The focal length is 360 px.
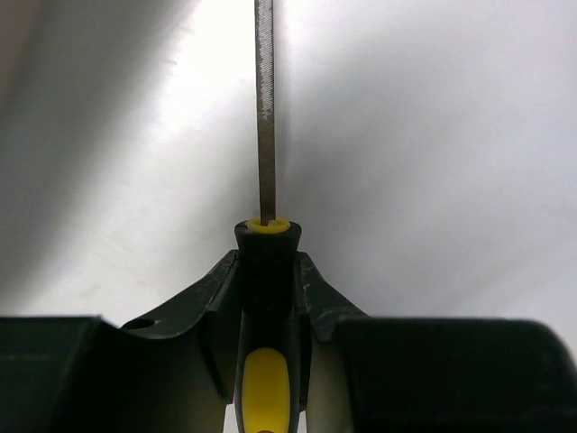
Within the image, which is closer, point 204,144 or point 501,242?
point 204,144

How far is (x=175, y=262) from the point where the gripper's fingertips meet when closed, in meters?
0.046

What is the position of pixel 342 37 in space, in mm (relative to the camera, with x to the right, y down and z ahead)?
(23, -69, 132)

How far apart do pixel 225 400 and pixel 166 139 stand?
99 millimetres

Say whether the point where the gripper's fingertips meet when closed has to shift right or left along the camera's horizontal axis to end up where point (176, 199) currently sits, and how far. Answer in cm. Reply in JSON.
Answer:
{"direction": "left", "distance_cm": 4.0}

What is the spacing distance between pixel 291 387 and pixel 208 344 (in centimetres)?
7.1

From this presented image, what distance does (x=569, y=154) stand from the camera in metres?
0.154

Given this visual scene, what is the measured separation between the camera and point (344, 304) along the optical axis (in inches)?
3.50

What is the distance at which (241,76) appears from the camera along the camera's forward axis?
135 mm

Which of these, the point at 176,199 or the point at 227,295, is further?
the point at 176,199

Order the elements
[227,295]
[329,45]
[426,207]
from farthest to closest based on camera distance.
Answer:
[426,207] > [329,45] > [227,295]

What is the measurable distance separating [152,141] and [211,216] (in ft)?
0.129

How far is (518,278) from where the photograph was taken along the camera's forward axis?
0.177 m

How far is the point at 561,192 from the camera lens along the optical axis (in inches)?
6.32

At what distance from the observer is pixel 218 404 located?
0.308ft

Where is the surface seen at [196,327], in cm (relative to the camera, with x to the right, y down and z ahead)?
(-1.7, 2.2, 7.3)

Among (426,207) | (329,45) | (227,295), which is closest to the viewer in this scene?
(227,295)

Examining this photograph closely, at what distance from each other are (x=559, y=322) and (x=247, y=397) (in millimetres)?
172

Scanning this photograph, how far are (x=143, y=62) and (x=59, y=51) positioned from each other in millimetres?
30

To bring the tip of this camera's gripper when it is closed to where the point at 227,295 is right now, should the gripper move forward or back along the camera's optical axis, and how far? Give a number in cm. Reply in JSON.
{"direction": "back", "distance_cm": 4.5}

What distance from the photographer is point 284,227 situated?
132 mm

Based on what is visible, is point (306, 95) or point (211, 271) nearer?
point (211, 271)

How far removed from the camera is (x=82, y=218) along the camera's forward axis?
6.00 inches

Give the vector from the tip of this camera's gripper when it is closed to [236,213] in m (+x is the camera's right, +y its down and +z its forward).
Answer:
(-0.014, -0.020, 0.006)

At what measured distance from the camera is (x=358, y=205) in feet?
0.516

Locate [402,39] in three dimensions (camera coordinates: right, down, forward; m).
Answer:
(0.046, -0.069, 0.134)
